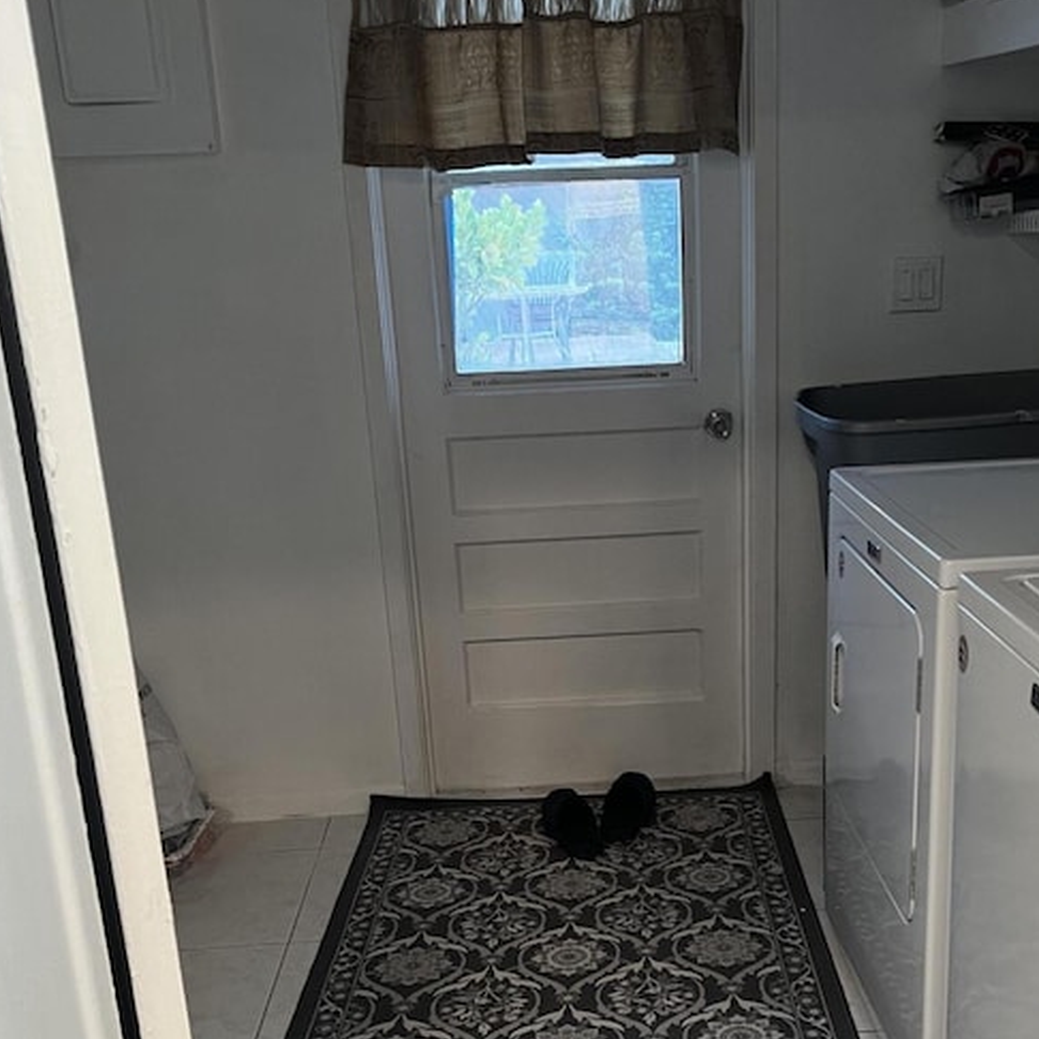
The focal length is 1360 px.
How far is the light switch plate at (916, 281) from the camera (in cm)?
302.1
